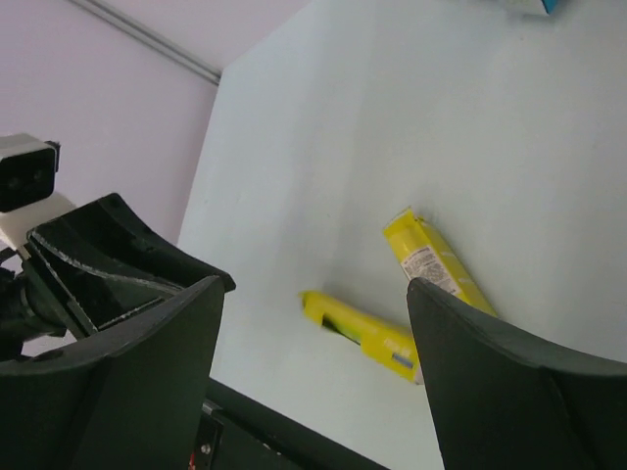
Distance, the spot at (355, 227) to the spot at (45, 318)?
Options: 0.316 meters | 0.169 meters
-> 0.316 meters
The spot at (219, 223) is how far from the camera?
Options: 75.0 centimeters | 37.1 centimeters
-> 75.0 centimeters
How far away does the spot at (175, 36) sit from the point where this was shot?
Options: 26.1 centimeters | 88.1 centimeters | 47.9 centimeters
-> 88.1 centimeters
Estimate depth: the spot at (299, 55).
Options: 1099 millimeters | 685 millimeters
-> 685 millimeters
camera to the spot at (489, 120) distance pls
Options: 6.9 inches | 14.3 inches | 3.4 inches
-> 14.3 inches
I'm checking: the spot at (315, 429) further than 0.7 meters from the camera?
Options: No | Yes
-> No
